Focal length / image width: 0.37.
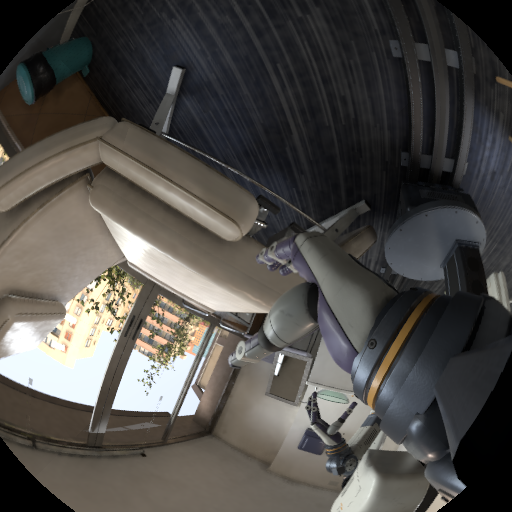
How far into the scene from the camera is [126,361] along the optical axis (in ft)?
3.457

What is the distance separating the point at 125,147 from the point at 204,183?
14.5 centimetres

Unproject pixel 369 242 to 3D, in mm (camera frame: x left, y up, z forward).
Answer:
(-432, 51, 629)

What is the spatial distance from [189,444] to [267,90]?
3.246 m

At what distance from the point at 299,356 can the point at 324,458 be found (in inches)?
57.40

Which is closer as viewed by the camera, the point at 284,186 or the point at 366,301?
the point at 366,301

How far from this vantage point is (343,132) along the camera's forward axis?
53.3cm

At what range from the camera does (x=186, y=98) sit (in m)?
0.583

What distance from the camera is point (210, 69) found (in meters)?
0.448

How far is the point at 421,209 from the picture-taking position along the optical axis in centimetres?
40.6

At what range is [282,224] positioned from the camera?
1.137 metres

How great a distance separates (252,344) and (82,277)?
2.491ft

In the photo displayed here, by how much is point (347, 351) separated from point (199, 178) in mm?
269

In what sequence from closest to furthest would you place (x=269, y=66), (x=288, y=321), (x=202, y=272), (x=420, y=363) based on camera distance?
(x=420, y=363), (x=288, y=321), (x=202, y=272), (x=269, y=66)

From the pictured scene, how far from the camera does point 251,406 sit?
6.747ft

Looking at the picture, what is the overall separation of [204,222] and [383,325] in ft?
0.899

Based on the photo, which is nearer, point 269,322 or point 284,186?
point 269,322

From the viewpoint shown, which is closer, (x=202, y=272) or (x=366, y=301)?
(x=366, y=301)

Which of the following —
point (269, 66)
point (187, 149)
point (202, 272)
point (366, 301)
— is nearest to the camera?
point (366, 301)

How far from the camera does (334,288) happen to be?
81mm

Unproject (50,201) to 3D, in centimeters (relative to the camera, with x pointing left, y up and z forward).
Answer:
(37.8, 10.0, 18.6)

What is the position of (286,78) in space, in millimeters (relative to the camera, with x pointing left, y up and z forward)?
(-103, 597, 429)

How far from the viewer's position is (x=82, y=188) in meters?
0.240
